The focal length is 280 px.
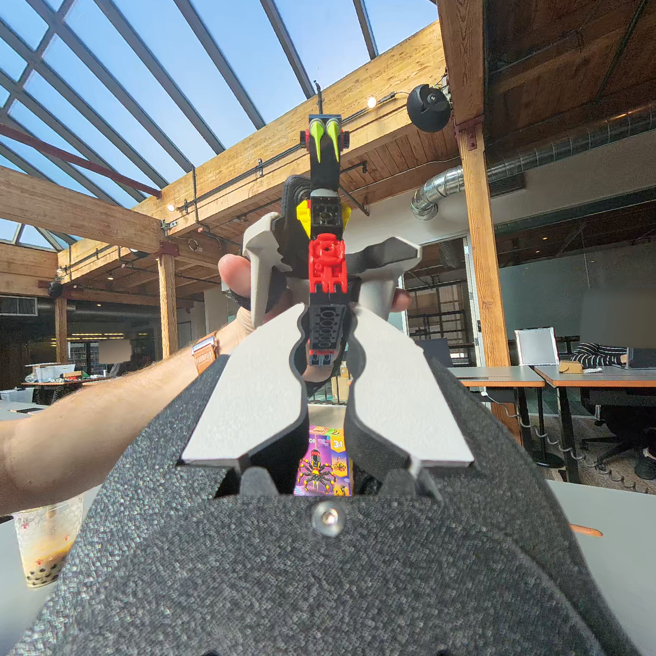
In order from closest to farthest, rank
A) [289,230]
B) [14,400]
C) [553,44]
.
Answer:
[289,230]
[553,44]
[14,400]

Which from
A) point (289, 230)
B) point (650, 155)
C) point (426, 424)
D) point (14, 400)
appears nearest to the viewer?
point (426, 424)

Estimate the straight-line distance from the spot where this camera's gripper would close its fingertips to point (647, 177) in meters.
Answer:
4.56

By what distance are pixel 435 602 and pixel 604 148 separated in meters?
4.68

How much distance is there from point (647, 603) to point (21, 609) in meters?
0.80

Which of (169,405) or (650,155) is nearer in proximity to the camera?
(169,405)

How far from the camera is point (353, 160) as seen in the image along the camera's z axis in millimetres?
3685

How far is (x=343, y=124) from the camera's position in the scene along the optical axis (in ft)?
10.09

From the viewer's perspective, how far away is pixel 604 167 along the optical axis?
3013 mm

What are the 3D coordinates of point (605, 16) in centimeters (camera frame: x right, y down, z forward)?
(205.7, -230.2, 203.7)

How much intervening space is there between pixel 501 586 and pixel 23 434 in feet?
1.22

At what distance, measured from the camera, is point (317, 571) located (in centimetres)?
4.3

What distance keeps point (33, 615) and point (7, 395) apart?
7.00 metres

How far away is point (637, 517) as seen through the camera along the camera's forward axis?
466mm

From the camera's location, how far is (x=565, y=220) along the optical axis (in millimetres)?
3232

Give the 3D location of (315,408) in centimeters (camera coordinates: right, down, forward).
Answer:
(-21.7, 136.8, 466.0)

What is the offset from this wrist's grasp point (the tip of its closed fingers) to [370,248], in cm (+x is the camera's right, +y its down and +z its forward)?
(2.8, -4.1, 3.4)

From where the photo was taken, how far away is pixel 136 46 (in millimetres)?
3321

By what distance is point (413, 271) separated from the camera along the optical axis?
4.29 metres

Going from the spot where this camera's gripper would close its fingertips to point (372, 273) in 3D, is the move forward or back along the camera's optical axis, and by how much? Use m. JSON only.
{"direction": "forward", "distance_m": 0.040}

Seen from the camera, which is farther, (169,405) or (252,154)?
(252,154)

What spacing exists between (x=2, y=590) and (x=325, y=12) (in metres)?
4.42

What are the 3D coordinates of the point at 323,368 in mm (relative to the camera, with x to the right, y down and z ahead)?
(-3, 25, 169)

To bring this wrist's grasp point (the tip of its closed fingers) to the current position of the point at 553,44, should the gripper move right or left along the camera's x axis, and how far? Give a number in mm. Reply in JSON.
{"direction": "right", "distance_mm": 1782}

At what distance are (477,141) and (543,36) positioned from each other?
2.798 ft

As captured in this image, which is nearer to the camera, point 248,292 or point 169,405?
point 169,405

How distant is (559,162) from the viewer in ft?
10.51
